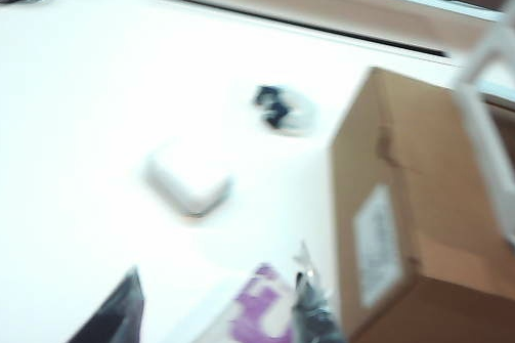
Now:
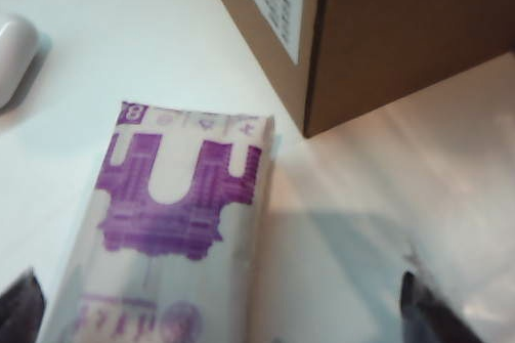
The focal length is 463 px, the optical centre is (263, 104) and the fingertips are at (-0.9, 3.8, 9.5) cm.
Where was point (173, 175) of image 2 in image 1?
[278, 323]
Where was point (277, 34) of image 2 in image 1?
[364, 283]
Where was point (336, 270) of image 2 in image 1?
out of view
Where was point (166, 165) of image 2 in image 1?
[276, 314]
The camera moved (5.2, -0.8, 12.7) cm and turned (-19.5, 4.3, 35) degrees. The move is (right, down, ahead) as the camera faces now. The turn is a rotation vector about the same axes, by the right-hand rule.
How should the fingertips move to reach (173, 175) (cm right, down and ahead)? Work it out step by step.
Same point in image 1: (278, 323)
Lens distortion: small
Without the rotation = (278, 323) rotated by (19.5, -4.3, -35) degrees = (313, 126)
Parallax in x = 313 - 173 = 140 px
Pixels from centre = 313 - 263 = 50 px
Depth = (focal length * move right - pixels from centre * move ahead) / parallax = (463 * 5.2 - 50 * 12.7) / 140 = (2407.6 - 635) / 140 = 1772.6 / 140 = 12.7 cm
Right of the camera = (x - centre x) * depth / focal length = (173 - 263) * 12.7 / 463 = -2.5 cm
Down from the camera = (y - centre y) * depth / focal length = (175 - 104) * 12.7 / 463 = 1.9 cm
Offset = (right, down, depth) - fingertips = (-2.5, 1.9, 12.7) - (-0.9, 3.8, 9.5) = (-1.6, -1.9, 3.2) cm
Between the fingers? no
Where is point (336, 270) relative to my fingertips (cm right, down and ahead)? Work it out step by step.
Same point in image 1: out of view, so can't triangulate
Depth by eye: about 14.8 cm
Right of the camera = (x - centre x) * depth / focal length = (336 - 263) * 14.8 / 463 = 2.3 cm
Down from the camera = (y - centre y) * depth / focal length = (270 - 104) * 14.8 / 463 = 5.3 cm
Offset = (right, down, depth) - fingertips = (2.3, 5.3, 14.8) - (-0.9, 3.8, 9.5) = (3.2, 1.5, 5.3) cm
Between the fingers? no
